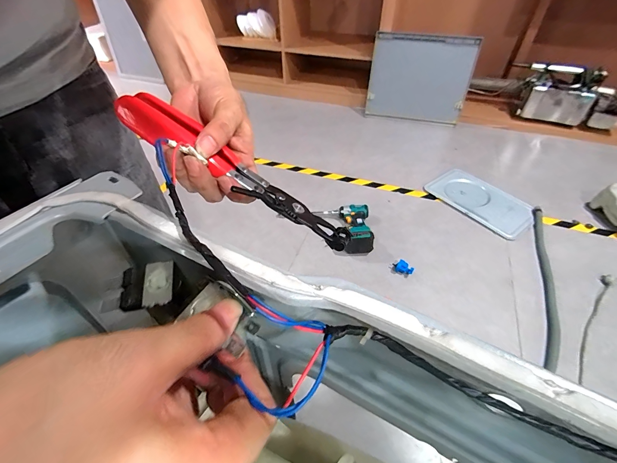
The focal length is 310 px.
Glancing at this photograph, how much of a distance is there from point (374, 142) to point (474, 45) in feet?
2.432

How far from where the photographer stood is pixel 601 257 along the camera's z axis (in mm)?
1170

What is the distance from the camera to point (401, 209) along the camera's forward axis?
143.7 centimetres

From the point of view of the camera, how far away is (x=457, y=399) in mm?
203

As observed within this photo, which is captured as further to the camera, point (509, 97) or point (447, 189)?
point (509, 97)

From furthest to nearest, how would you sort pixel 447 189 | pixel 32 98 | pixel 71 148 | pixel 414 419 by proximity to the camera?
pixel 447 189
pixel 71 148
pixel 32 98
pixel 414 419

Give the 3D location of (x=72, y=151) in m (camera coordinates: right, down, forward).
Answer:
(-0.298, -0.100, 0.388)

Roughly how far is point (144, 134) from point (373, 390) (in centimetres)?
28.2

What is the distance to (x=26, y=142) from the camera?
353 millimetres

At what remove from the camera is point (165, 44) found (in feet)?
0.984

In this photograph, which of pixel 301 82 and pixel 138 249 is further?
pixel 301 82

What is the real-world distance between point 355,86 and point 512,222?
130.7cm

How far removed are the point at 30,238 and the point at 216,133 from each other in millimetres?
137

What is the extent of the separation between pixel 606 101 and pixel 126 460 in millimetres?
2288

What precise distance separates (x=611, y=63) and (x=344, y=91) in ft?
4.758

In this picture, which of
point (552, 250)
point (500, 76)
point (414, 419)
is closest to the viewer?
point (414, 419)

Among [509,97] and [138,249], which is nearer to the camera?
[138,249]

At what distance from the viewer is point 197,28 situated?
0.306 m

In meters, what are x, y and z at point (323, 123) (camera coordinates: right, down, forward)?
(0.101, -0.710, 2.035)

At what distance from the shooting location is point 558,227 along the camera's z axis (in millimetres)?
1282

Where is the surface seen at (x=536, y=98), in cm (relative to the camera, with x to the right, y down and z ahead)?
(131.2, -76.4, 177.5)

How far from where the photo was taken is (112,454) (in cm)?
8.2

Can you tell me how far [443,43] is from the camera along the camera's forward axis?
1792mm
